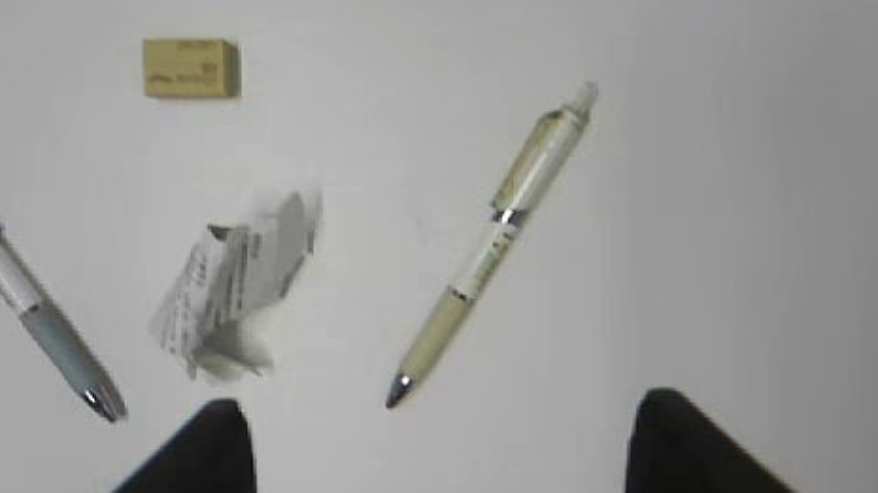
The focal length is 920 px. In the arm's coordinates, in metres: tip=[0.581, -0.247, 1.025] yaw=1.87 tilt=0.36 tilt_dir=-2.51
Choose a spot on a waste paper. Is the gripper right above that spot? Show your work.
Waste paper: at (229, 299)
Spot straight below the gripper: (505, 284)
Offset right in the picture ≈ -0.102 m
Offset up in the picture ≈ -0.004 m
Picture right, in the arm's axes = (cos(yaw), sin(yaw)) = (cos(1.87), sin(1.87)) = (-0.295, 0.956)
Picture up, in the arm's axes = (-sin(yaw), cos(yaw)) = (-0.956, -0.295)
Move = offset right × picture right + offset up × picture up = -0.102 × (-0.295, 0.956) + (-0.004) × (-0.956, -0.295) = (0.034, -0.096) m
Goal = tip + move = (0.581, -0.247) + (0.034, -0.096) = (0.615, -0.343) m
Distance to move = √(0.034² + (-0.096)²) = 0.102 m
Lined up (within 0.02 m)? 0.102 ≥ 0.02, so no
